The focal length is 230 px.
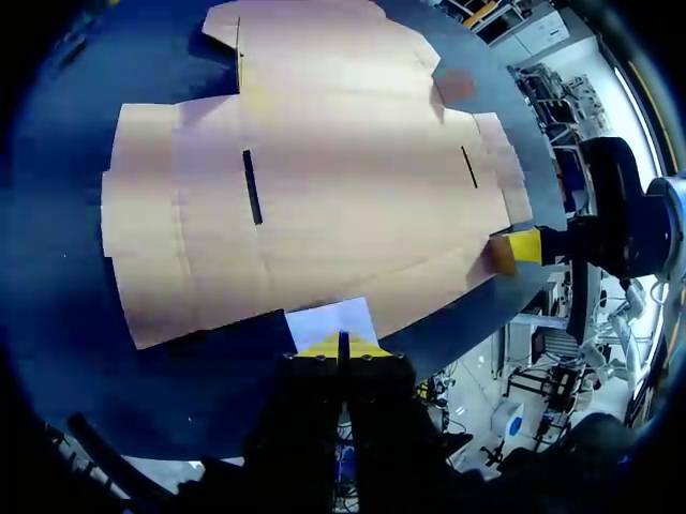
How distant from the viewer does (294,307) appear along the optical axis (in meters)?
0.115

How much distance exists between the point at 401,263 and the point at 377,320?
1.53 inches

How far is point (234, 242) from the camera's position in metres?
0.106

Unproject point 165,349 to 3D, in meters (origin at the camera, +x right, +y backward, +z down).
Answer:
(-0.098, -0.086, 0.054)

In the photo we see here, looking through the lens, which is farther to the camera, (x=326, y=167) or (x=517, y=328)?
(x=517, y=328)

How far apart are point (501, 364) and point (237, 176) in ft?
6.927

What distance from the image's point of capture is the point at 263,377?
10.6 centimetres

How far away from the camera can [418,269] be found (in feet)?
0.481

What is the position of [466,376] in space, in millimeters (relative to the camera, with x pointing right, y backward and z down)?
(841, -1224, 862)

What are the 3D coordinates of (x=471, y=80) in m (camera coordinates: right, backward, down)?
(0.122, -0.146, -0.166)

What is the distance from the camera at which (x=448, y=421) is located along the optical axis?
1087 millimetres

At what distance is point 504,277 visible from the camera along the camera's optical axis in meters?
0.197

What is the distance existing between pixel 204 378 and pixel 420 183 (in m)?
0.190

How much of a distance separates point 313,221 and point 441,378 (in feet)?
4.450

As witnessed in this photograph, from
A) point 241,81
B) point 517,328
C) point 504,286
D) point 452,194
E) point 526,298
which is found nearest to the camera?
point 241,81

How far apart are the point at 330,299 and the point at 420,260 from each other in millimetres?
67

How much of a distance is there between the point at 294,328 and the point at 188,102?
15.5 centimetres

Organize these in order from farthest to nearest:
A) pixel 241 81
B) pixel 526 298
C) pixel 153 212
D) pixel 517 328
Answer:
pixel 517 328, pixel 526 298, pixel 241 81, pixel 153 212

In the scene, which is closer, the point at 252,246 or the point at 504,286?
the point at 252,246

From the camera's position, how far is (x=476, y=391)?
1.277m

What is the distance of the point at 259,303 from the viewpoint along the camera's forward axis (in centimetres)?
10.8

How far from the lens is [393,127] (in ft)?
0.495
